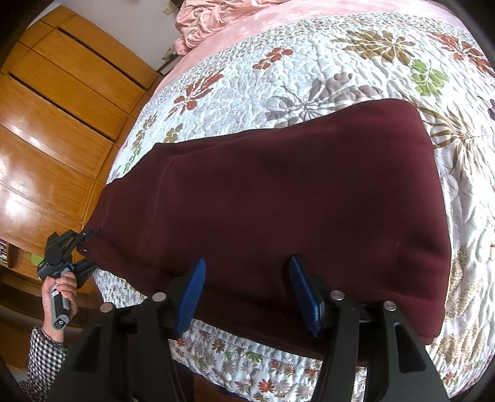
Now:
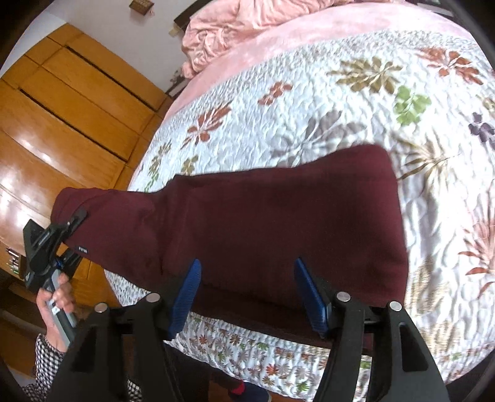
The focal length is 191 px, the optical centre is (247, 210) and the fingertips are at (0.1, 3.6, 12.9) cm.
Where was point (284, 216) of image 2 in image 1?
[286, 185]
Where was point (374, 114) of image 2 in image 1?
[390, 81]
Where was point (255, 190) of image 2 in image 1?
[250, 153]
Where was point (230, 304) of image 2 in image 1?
[213, 302]
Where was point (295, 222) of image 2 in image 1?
[302, 193]
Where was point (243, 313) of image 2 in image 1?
[229, 314]
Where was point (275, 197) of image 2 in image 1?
[276, 161]
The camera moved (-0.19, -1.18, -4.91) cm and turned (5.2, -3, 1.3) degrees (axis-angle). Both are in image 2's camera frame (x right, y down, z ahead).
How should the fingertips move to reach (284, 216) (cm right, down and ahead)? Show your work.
Match in image 1: (286, 185)
Lens distortion: small
Without the rotation = (286, 185) rotated by (-5.2, 3, -1.3) degrees = (296, 201)
Parallax in y = 201 - 216 = -15 px
Pixels from centre = 201 - 210 = -9 px
Depth = (focal length × move down - pixels from centre × move ahead) / parallax = (191 × (-1.18) - (-9) × (-4.91)) / (-15) = (-225.38 - 44.19) / (-15) = -269.57 / (-15) = 18.0 cm
Right of the camera = (x - centre x) × depth / focal length = (284 - 247) × 18.0 / 191 = 3.5 cm
Down from the camera = (y - centre y) × depth / focal length = (216 - 210) × 18.0 / 191 = 0.6 cm
Offset = (right, down, depth) - fingertips = (3.5, 0.6, 18.0) - (0.1, 3.6, 12.9) = (3.4, -3.0, 5.1) cm
Between the fingers? no
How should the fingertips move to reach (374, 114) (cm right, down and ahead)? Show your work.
Match in image 1: (390, 81)
Lens distortion: too large to triangulate
Depth ≈ 17.9 cm
Right of the camera ≈ 16.2 cm
Down from the camera ≈ -12.3 cm
Offset = (right, down, depth) - fingertips = (16.2, -12.3, 17.9) - (0.1, 3.6, 12.9) = (16.1, -15.9, 5.0) cm
Between the fingers? no
